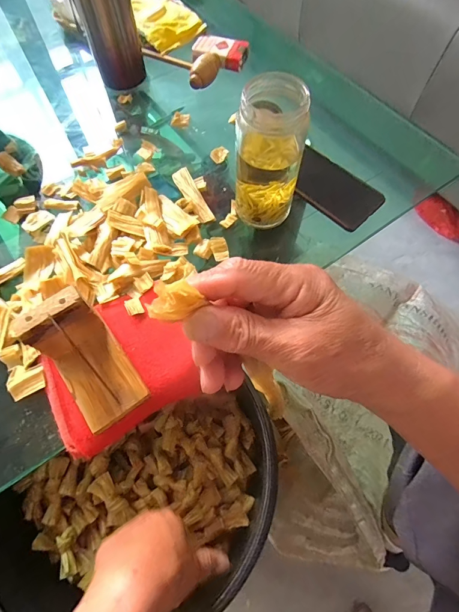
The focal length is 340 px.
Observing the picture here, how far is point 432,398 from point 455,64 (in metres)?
0.777

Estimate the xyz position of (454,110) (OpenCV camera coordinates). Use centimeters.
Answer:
(47.8, -41.4, 71.5)

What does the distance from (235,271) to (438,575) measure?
0.318 m

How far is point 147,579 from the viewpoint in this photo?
0.803ft

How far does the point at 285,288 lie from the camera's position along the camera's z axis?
0.588ft

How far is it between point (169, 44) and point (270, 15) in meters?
0.619

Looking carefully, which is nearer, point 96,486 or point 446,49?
point 96,486

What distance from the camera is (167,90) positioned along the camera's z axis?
74.3 cm

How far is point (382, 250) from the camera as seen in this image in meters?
0.940

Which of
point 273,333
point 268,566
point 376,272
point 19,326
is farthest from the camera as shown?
point 376,272

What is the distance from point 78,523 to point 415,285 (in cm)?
75.9

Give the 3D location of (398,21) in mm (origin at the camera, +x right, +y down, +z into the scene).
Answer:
(350, -592, 701)

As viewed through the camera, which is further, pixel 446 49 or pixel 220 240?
pixel 446 49

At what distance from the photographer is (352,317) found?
0.181 metres

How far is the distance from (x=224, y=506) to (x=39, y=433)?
0.771ft

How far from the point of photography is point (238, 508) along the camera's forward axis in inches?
15.92

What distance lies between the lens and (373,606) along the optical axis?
1.978ft

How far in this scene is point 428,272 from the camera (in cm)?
96.0

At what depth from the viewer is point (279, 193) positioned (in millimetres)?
385

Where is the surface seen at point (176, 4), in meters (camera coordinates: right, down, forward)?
(-0.089, -0.511, 0.572)

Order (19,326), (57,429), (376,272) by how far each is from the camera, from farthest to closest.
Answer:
(376,272), (57,429), (19,326)

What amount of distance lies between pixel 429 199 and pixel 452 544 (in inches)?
35.70

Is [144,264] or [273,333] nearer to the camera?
[273,333]
